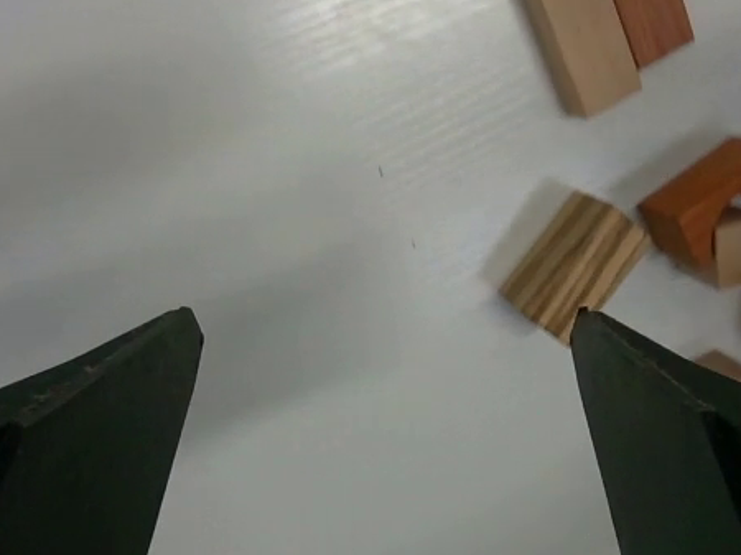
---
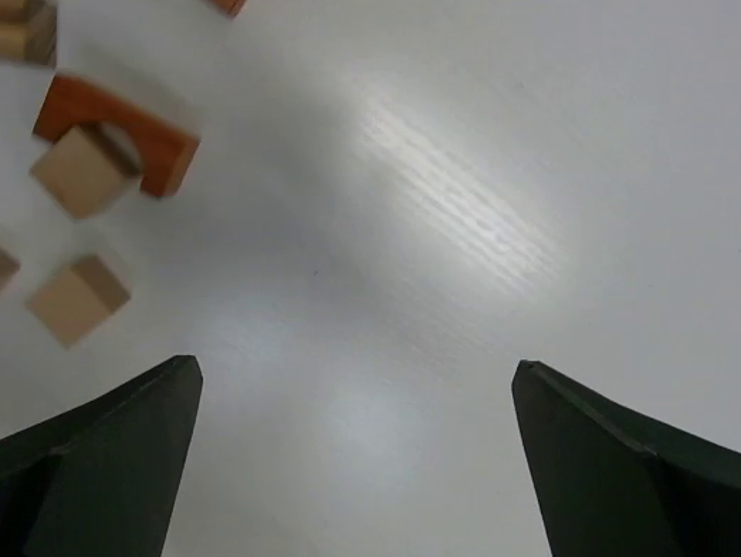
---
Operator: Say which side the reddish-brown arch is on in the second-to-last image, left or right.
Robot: Right.
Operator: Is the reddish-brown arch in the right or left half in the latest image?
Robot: Left.
